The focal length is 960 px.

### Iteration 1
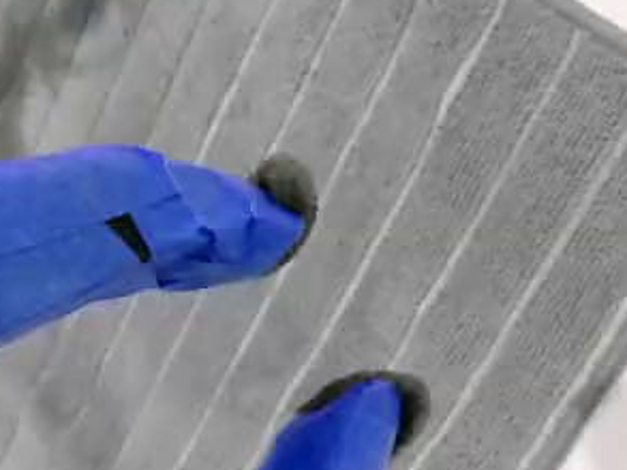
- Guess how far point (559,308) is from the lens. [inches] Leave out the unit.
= 9.3
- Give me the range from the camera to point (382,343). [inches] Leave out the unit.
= 10.5

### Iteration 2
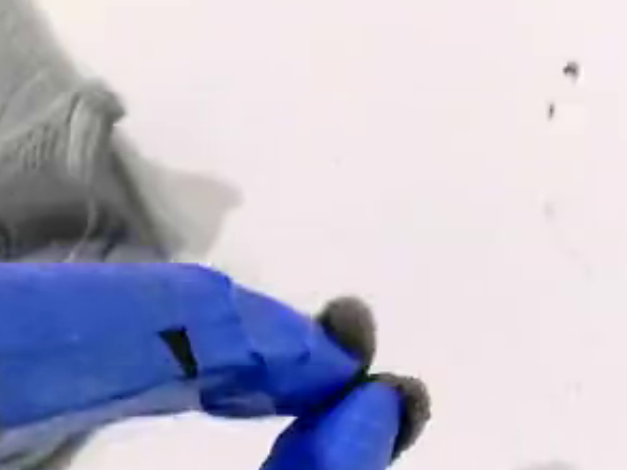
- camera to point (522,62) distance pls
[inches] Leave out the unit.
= 8.5
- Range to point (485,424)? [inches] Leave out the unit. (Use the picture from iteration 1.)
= 9.7
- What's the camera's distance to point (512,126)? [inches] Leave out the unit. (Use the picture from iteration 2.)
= 8.5
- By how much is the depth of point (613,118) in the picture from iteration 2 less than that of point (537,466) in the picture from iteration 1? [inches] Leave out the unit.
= 1.4
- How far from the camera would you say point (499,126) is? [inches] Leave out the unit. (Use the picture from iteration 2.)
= 8.5
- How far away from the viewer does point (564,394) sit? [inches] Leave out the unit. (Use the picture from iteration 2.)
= 7.7
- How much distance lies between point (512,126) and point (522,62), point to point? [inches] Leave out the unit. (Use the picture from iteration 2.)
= 0.6
